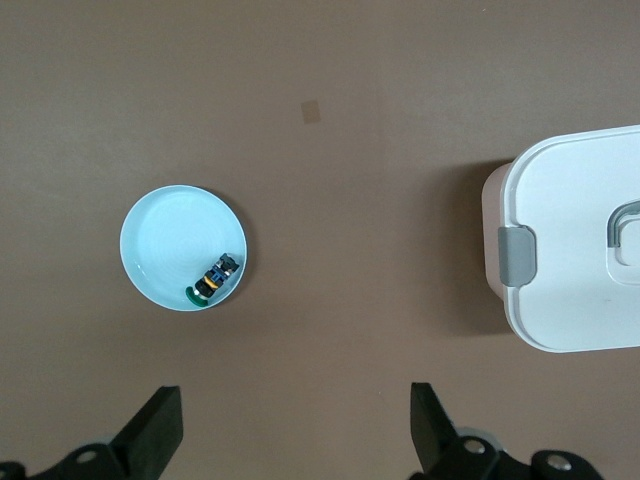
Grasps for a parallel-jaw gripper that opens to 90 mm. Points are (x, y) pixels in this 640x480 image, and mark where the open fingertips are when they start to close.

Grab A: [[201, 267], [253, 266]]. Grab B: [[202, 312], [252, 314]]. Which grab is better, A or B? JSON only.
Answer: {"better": "A", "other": "slips"}

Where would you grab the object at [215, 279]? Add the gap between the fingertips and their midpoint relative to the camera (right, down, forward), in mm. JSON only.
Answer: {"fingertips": [[196, 272], [215, 310]], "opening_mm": 64, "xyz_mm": [-175, 70, 578]}

